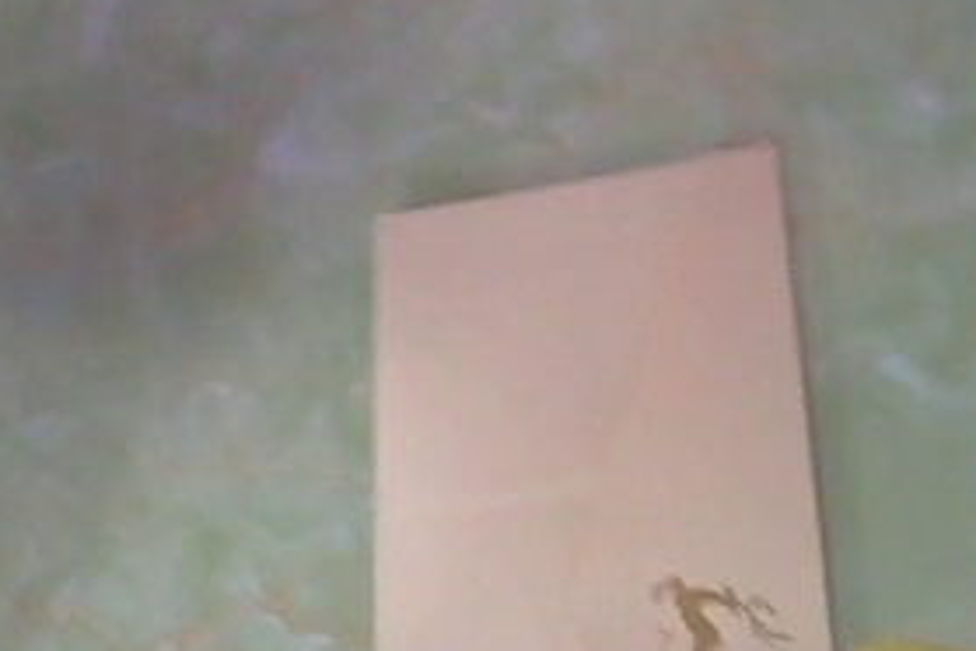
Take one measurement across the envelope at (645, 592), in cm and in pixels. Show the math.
Real size ≈ 10.8 cm
Endpoints: (379, 604), (823, 585)
Size in the image = sqrt((823 - 379)^2 + (604 - 585)^2) = 444 px
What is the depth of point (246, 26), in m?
0.43
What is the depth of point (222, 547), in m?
0.37
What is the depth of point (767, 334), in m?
0.32
